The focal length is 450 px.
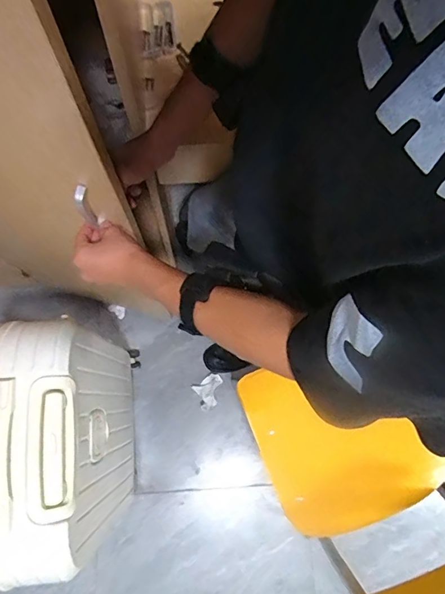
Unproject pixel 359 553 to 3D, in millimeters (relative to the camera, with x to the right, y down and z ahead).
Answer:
(371, 694, 1207)

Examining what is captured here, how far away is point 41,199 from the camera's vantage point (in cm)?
63.0

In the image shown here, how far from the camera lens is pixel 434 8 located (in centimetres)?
18.3

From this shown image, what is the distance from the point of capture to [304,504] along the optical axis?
0.877 meters

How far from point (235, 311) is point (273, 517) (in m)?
1.005

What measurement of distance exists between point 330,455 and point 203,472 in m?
0.481

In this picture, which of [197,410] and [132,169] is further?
[197,410]

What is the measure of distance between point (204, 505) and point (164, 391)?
1.086 ft

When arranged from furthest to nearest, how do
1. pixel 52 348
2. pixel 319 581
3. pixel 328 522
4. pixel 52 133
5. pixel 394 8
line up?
pixel 319 581 → pixel 328 522 → pixel 52 348 → pixel 52 133 → pixel 394 8

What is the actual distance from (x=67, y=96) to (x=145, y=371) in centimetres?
92.4

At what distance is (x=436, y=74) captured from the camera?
0.185 m

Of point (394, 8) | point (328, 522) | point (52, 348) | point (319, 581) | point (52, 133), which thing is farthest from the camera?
point (319, 581)

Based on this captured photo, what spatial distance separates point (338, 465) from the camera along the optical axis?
892 mm

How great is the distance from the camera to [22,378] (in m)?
0.673

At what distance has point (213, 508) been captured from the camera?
1.231 m

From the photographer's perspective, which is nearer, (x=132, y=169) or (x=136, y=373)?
(x=132, y=169)

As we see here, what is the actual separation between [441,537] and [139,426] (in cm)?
88.8

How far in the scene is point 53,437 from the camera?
677mm

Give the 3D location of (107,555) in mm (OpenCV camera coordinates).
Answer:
(-308, 692, 1194)

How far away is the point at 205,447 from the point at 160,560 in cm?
31.2

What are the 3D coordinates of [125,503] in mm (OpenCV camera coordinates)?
(-268, 570, 1232)

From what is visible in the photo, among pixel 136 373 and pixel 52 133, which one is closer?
pixel 52 133

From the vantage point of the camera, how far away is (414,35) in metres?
0.194
